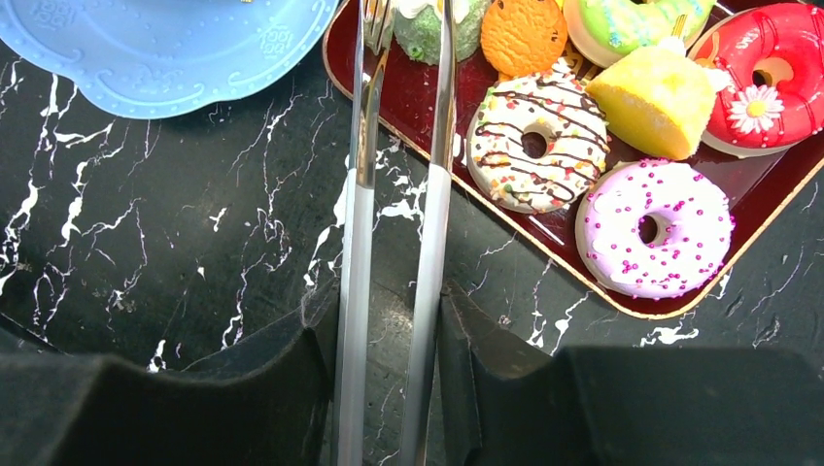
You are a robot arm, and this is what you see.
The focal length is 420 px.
Operator: Does the red donut at x=762, y=44 have to be shifted right or left in the frame to come in line with the gripper?
Robot: Left
Operator: Out of the pink donut at x=656, y=189 and the dark red tray at x=762, y=182, which is closer to where the gripper's fingertips are?
Robot: The pink donut
Operator: To get to the dark red tray at x=762, y=182, does the red donut at x=762, y=44 need to travel up or down in the frame?
Robot: Down
Operator: Image-space vertical direction of the yellow cake relative to the pink donut at x=656, y=189: up or down?
Robot: Up
Operator: Does a move to the right take the gripper away from the yellow cake? Answer yes or no.
Robot: No
